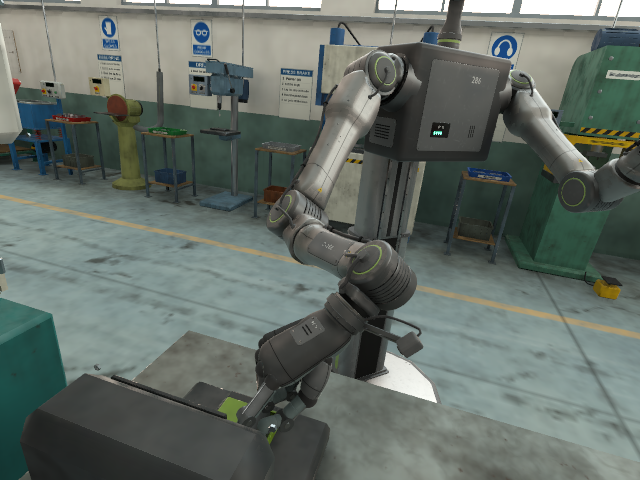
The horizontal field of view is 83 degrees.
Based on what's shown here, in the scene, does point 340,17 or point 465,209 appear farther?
point 465,209

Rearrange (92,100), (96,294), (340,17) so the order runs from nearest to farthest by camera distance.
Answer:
(96,294), (340,17), (92,100)

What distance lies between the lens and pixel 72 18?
17.141ft

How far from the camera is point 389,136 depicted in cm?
100.3

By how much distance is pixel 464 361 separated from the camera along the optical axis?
2.167 meters

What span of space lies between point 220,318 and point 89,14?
529.8 cm

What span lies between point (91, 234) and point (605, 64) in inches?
182.11

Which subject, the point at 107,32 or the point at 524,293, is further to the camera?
the point at 107,32

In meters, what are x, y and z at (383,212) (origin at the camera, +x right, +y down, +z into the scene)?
(0.224, -0.097, 1.282)

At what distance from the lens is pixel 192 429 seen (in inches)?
13.10

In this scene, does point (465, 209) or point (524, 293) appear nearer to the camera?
point (524, 293)

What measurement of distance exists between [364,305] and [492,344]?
2.230 meters

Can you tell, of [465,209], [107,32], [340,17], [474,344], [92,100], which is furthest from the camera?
[92,100]

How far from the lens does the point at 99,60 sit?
5.306m

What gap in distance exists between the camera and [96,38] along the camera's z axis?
205.23 inches

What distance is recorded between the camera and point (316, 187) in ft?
2.556

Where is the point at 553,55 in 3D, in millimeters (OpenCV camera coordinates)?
(2377, -1878, 3696)

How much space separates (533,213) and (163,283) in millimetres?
3657

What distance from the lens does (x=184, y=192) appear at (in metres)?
4.993

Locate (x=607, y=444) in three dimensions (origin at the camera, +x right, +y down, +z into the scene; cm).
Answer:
(134.5, 95.6, 169.8)

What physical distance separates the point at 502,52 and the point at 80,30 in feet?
18.592

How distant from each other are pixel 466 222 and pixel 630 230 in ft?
6.107

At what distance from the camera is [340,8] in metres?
4.142
